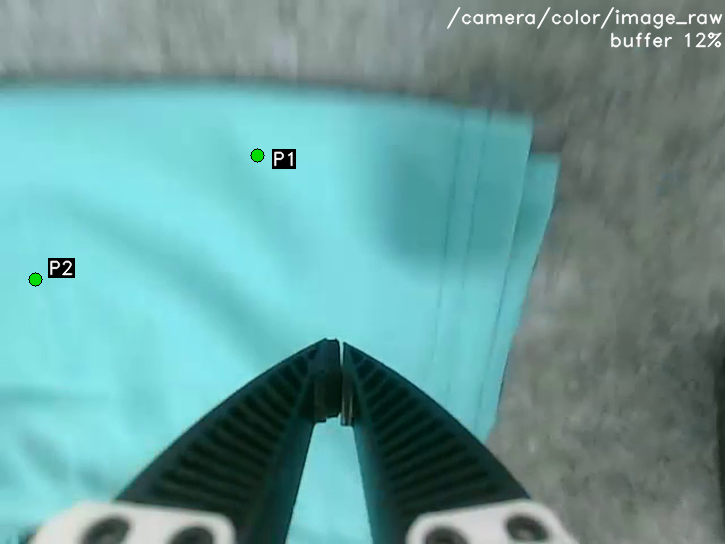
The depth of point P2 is one hundred sixty-six millimetres.
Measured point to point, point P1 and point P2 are eighty-four millimetres apart.
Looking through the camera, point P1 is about one hundred fifty-five millimetres away.
